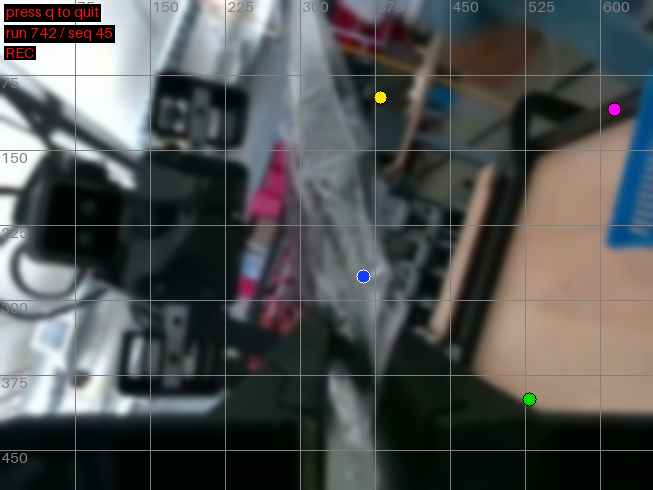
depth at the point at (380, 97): 7.7 feet.
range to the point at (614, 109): 1.5 feet.
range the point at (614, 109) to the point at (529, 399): 1.0 feet.
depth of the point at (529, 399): 1.5 feet.
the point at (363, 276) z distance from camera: 0.3 feet.
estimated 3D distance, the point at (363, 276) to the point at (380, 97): 7.9 feet.
